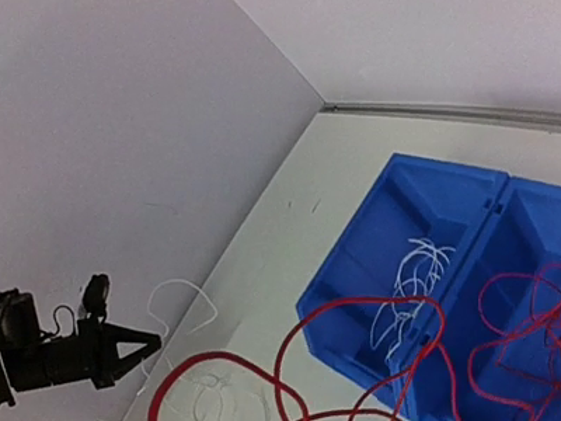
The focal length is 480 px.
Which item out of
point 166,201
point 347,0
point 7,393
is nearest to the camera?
point 7,393

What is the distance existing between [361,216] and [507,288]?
0.560 ft

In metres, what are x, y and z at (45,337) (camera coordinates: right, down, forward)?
(-0.302, 0.152, 0.550)

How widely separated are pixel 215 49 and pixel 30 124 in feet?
1.098

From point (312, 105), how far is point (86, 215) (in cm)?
47.8

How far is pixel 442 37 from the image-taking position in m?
0.586

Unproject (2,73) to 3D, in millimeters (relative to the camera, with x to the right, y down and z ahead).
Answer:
(-409, -206, 614)

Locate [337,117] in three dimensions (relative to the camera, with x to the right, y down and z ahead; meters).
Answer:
(0.101, -0.171, 0.865)

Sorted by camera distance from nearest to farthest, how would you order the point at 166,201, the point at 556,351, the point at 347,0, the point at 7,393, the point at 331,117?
the point at 556,351, the point at 7,393, the point at 347,0, the point at 166,201, the point at 331,117

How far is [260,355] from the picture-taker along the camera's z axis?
25.45 inches

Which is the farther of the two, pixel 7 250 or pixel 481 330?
pixel 7 250

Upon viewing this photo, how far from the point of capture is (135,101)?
2.439 feet

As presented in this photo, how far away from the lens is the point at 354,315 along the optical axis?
52.7 centimetres

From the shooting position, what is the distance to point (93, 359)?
54.9cm

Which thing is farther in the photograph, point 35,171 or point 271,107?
point 271,107

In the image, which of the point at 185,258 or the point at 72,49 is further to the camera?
the point at 185,258

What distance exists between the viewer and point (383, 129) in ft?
2.475

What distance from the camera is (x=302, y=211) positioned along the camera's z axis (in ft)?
2.527

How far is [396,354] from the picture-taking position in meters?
0.377

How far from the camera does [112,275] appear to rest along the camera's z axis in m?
0.764

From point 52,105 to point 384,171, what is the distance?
0.496m

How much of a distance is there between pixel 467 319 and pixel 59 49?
0.661m

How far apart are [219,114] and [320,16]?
0.806 ft
